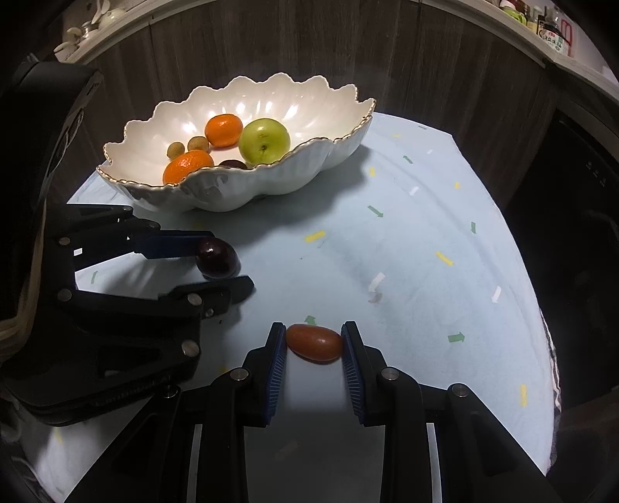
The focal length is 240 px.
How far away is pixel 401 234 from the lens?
17.2 centimetres

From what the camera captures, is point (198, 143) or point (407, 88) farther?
point (407, 88)

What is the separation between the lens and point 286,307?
0.139 meters

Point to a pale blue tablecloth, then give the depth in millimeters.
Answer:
(425,231), 174 millimeters

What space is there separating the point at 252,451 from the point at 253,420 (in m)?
0.056

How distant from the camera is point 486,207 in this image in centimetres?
19.0

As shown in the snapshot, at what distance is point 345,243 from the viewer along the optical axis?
16.7 cm

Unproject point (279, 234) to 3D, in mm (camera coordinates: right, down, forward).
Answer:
(-25, -24, 172)

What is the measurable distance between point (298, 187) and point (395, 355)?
5.02 inches

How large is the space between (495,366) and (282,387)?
0.131m

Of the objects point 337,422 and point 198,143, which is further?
point 198,143

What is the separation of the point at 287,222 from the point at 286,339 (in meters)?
0.093

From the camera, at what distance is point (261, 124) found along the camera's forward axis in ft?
0.591

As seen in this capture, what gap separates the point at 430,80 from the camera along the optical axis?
1.146 feet

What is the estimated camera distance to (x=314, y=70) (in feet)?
1.233

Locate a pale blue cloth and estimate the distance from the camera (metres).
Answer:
(406, 240), 0.169 metres

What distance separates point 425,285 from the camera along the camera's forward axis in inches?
5.73

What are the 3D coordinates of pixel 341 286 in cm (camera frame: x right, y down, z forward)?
(1.8, 1.2, 14.7)

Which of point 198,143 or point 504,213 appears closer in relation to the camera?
point 198,143
